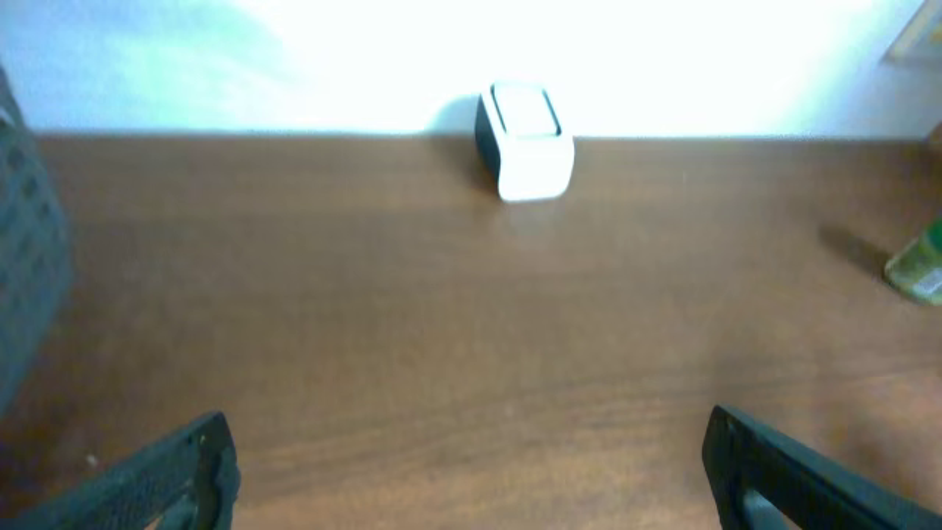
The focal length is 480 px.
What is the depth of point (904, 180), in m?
0.738
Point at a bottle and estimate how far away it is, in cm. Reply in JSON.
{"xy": [914, 267], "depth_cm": 52.3}
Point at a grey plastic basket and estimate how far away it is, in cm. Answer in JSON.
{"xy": [34, 234], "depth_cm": 32.9}
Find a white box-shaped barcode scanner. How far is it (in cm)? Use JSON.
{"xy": [521, 137], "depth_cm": 52.1}
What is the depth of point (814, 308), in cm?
50.0
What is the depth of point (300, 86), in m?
0.543
